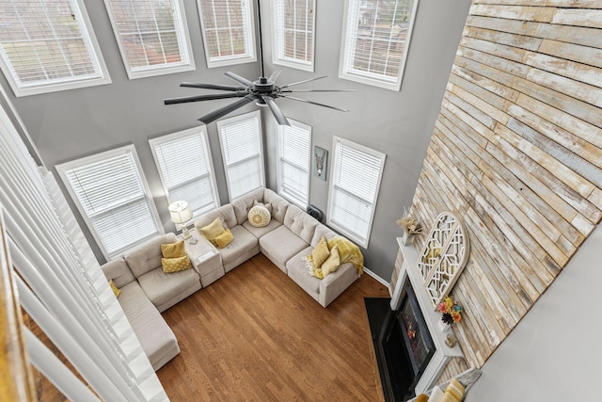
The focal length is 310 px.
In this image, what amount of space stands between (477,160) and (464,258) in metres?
0.91

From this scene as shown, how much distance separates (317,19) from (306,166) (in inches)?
100

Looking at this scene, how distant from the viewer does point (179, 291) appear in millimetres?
5141

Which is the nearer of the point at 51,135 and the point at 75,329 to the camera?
the point at 75,329

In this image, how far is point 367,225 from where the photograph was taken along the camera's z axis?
18.1 ft

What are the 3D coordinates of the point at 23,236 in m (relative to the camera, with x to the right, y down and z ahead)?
(-0.76, 0.10, 0.85)

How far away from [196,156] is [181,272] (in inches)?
83.2

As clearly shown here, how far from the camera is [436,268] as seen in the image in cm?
341

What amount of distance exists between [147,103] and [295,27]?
2659 mm

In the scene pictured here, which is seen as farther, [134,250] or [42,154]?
[134,250]

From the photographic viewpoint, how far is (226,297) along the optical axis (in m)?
5.37

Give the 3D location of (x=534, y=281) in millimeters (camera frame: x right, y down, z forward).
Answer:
(1588, 549, 2092)

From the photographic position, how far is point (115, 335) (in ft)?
5.97

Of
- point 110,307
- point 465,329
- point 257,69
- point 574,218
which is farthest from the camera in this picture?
point 257,69

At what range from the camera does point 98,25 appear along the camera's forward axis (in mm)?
4000

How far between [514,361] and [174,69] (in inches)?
213

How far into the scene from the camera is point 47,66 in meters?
3.89

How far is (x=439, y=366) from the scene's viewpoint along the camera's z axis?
3.21m

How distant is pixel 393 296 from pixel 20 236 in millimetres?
4936

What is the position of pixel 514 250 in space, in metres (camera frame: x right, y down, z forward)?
(1.60, 0.37, 2.31)

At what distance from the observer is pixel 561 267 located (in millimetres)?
1906

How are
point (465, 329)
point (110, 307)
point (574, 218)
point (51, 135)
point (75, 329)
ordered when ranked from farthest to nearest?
1. point (51, 135)
2. point (465, 329)
3. point (110, 307)
4. point (574, 218)
5. point (75, 329)
